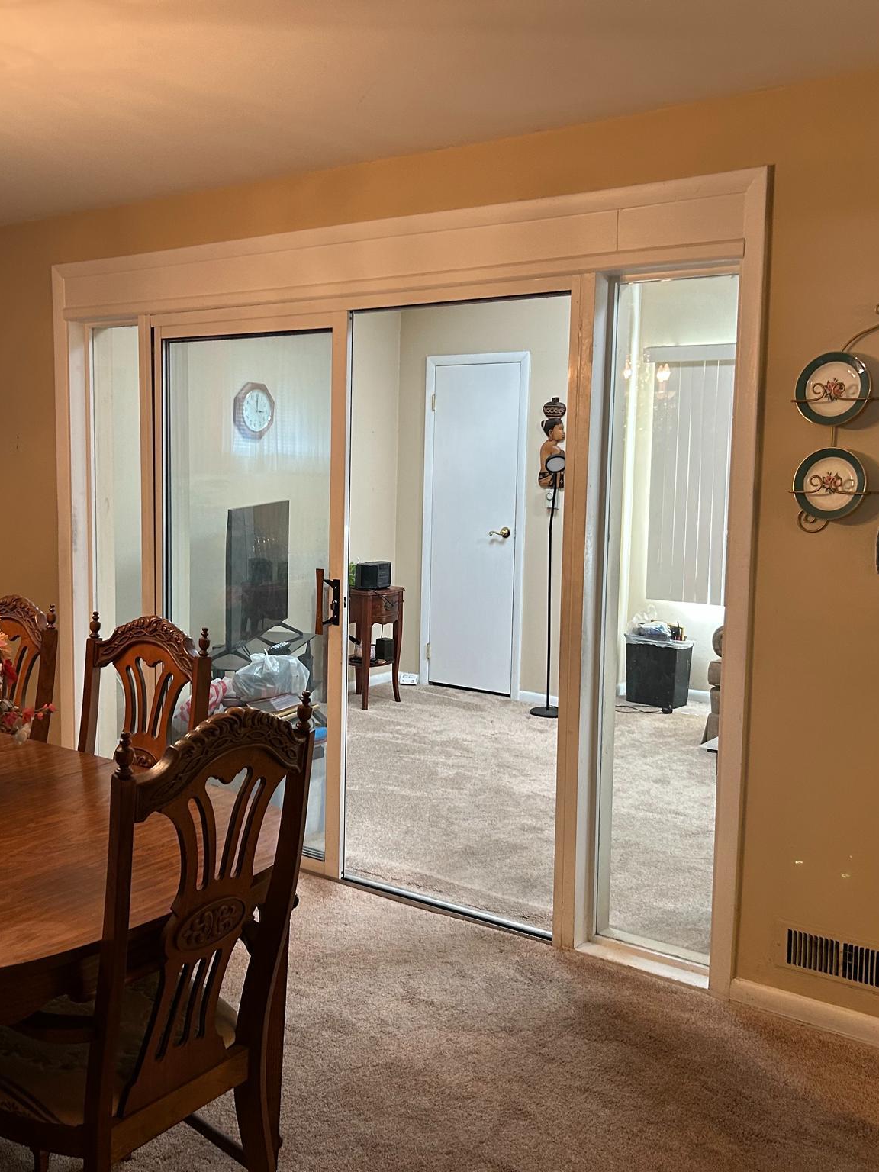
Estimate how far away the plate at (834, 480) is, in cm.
293.3
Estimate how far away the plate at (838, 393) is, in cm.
290.7
